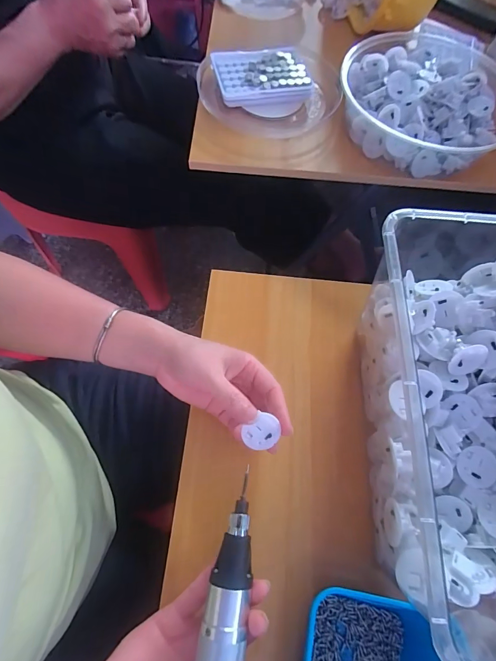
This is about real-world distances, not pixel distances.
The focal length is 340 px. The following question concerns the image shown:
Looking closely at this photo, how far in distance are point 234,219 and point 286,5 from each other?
1.299 feet

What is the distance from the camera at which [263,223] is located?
2.311ft

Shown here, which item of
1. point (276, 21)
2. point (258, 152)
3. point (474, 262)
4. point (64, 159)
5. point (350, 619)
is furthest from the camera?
point (276, 21)

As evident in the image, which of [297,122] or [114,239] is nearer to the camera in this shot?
[297,122]

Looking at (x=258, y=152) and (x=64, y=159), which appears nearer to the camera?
(x=258, y=152)

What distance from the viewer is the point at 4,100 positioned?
0.539m

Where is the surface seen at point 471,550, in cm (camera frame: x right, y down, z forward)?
(18.1, 17.8, 25.8)

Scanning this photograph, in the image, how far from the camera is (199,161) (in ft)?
1.495

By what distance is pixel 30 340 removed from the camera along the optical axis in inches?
13.05

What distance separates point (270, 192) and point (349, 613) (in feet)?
2.015

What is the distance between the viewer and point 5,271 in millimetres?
321

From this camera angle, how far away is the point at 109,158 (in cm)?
61.4

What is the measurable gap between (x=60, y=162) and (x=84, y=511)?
54.6 cm

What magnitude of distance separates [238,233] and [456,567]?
64.9 cm

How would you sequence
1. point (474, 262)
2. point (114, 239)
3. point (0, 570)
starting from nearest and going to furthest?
point (0, 570) < point (474, 262) < point (114, 239)

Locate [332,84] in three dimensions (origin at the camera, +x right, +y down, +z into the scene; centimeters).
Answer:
(13.5, -38.3, 54.5)

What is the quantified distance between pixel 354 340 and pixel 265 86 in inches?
15.06

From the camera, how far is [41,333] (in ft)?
1.081

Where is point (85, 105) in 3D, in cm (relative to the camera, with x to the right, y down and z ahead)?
(-28.3, -39.4, 63.8)

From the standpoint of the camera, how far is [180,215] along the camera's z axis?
68.8 cm

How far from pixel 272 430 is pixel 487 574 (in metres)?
0.196

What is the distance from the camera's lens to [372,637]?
26.5 cm

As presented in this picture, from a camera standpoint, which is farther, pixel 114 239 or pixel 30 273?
pixel 114 239
